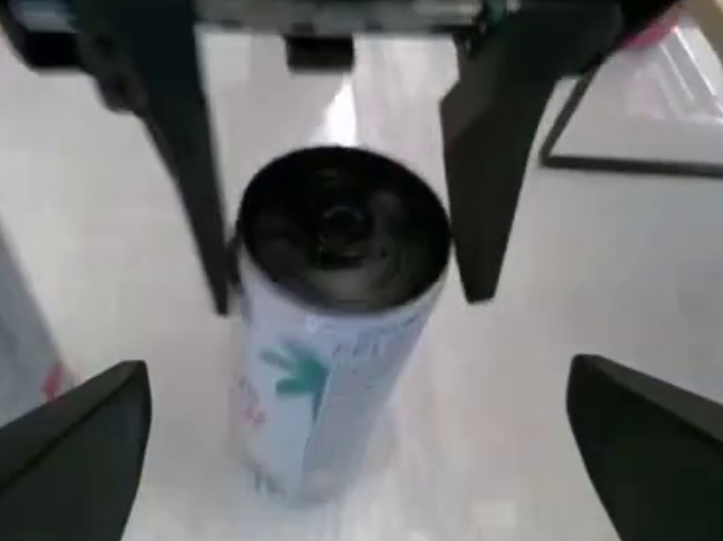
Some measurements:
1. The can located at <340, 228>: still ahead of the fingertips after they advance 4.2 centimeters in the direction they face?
yep
